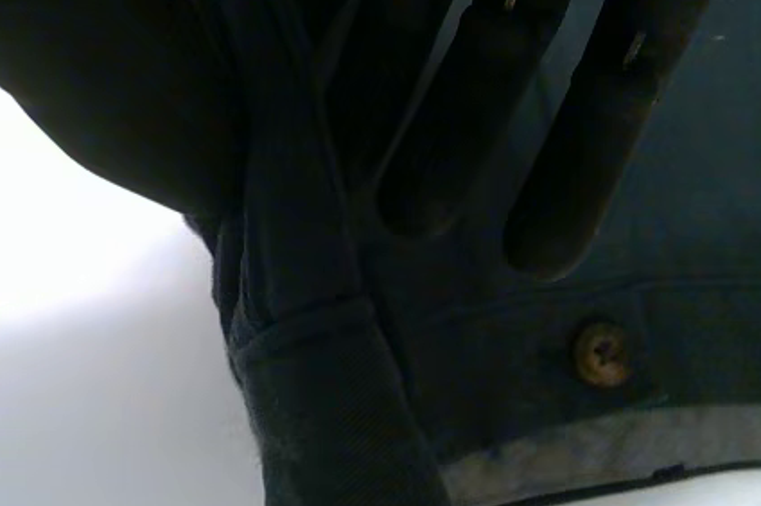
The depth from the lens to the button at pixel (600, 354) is 0.21 m.
